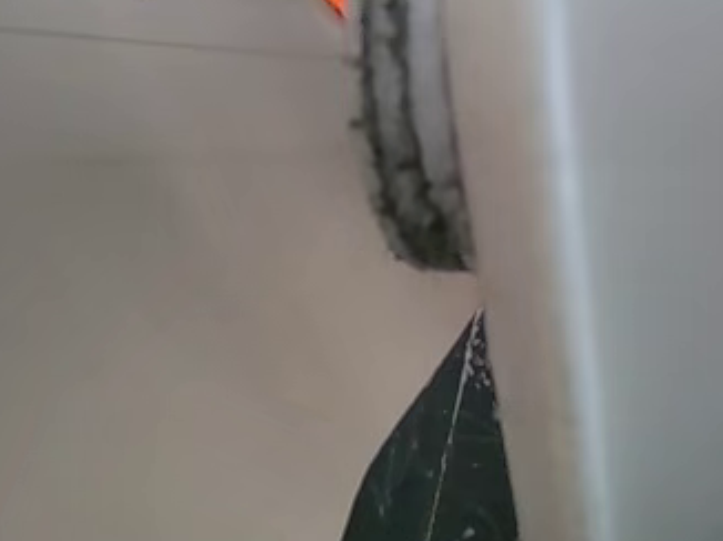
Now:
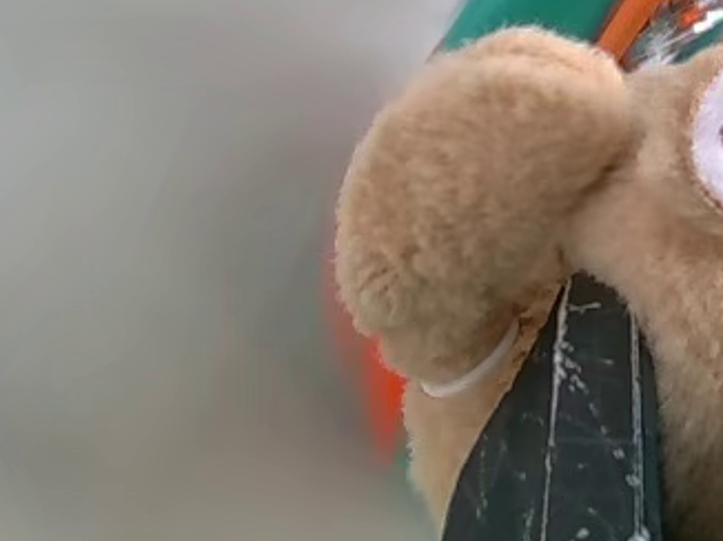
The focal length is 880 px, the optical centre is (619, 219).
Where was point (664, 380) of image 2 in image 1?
moved
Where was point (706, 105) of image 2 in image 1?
moved
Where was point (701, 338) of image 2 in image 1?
moved
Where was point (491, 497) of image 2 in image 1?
on the gripper
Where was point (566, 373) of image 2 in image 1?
on the gripper
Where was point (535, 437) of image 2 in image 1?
on the gripper
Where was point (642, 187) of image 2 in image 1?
moved
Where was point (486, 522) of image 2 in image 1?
on the gripper
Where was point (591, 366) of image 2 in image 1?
on the gripper
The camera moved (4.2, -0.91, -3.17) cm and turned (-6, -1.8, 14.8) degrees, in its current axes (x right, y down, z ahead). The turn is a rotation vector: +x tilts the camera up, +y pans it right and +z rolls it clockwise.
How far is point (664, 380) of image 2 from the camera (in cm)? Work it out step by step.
Match in image 1: it moved, so can't triangulate
Depth ≈ 6.8 cm
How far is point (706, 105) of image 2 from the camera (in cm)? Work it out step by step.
Match in image 1: it moved, so can't triangulate
Depth ≈ 7.8 cm
